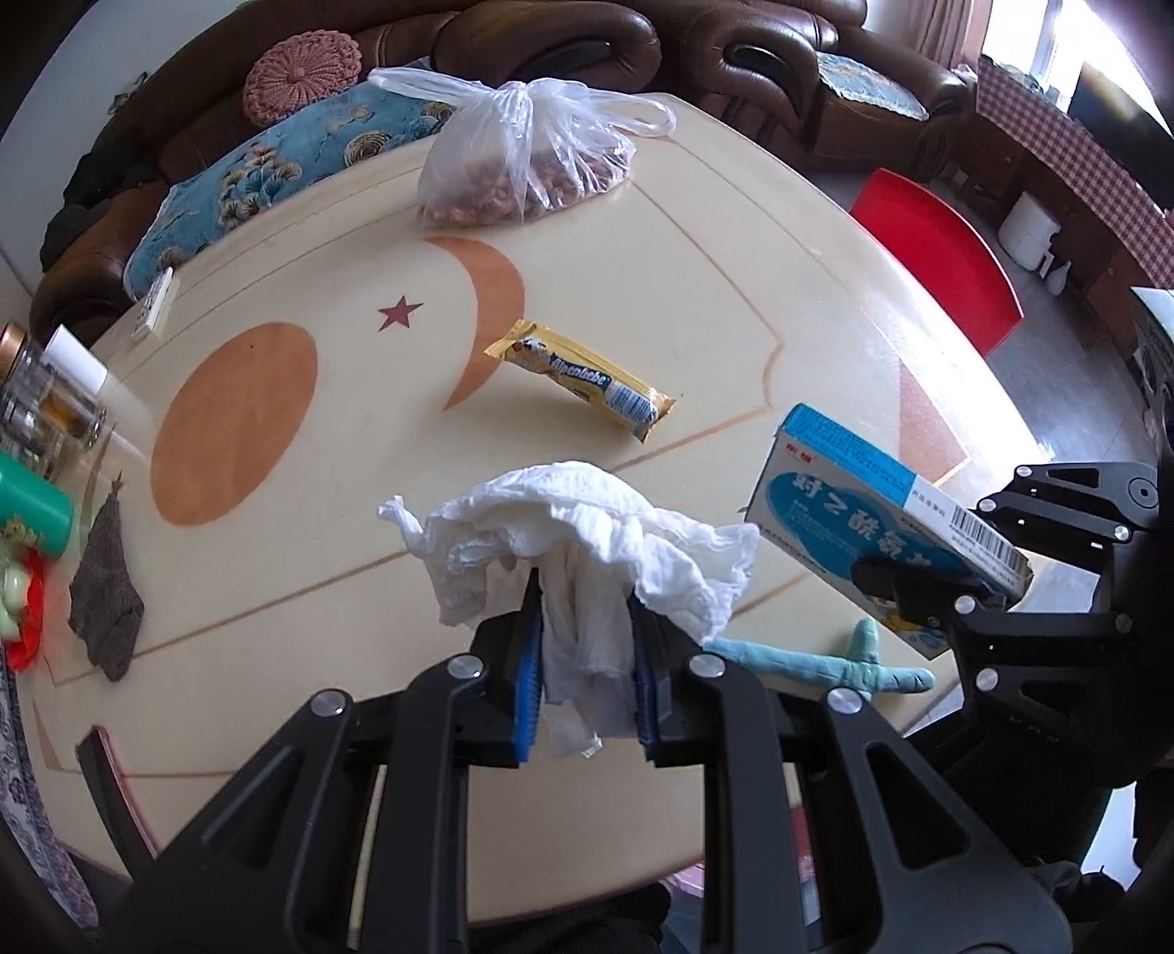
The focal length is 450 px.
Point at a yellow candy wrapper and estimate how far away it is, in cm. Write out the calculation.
Pixel: (588, 379)
Edges: (571, 393), (594, 352)
Apparent span = √((594 − 571)² + (393 − 352)²) = 47 px
Real span ≈ 2.6 cm
Distance = focal length × real span / apparent span = 450 × 2.6 / 47 = 24.9 cm
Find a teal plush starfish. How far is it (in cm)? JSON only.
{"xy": [844, 661], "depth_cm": 18.8}
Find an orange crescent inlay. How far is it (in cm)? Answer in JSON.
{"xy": [492, 309], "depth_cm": 30.9}
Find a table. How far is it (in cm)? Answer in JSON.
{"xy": [734, 279], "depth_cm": 31.7}
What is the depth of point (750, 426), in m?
0.261
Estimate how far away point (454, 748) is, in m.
0.062
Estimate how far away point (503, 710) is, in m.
0.071
